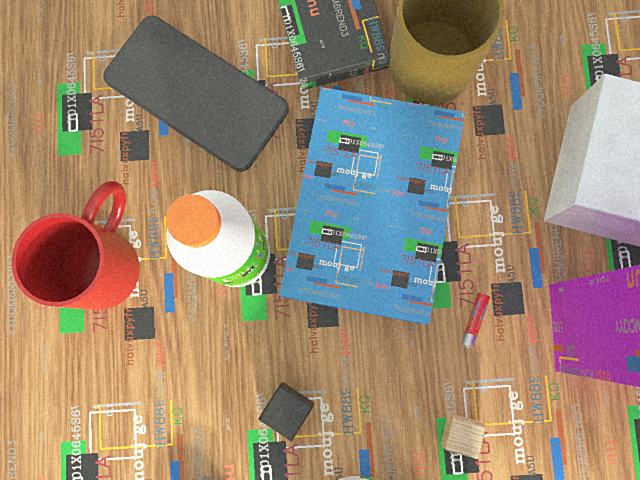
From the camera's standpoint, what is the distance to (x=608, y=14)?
561mm

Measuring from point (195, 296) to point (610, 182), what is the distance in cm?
33.1

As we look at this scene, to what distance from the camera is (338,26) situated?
0.54m

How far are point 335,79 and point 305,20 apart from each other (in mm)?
54

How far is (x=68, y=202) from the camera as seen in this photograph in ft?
1.81

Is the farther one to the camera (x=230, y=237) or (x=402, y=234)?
(x=402, y=234)

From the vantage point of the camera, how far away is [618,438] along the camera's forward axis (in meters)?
0.51

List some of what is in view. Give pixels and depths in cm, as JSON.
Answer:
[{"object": "book", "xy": [373, 206], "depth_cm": 52.0}, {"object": "block", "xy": [463, 435], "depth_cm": 49.2}]

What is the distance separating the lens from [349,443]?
51.8 cm

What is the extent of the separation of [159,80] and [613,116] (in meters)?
0.36

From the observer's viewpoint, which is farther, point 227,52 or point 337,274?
point 227,52

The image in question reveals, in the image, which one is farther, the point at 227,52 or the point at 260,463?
the point at 227,52

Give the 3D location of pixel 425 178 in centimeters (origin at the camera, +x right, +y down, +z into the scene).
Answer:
(8.5, -4.9, 52.2)

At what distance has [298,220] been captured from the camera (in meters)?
0.52

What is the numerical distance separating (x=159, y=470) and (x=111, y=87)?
1.056 feet

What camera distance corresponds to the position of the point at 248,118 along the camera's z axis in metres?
0.55

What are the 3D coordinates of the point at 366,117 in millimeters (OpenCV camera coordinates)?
(38, -100, 530)

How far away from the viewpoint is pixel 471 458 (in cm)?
51.4
